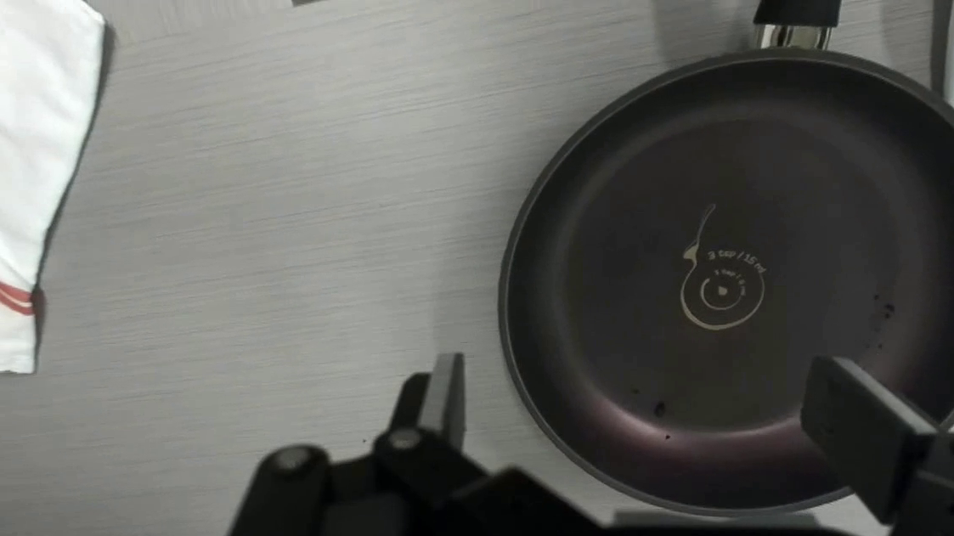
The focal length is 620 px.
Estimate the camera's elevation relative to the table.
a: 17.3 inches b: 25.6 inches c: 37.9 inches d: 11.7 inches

a: 17.3 inches

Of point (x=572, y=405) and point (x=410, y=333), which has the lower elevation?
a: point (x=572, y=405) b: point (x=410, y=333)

b: point (x=410, y=333)

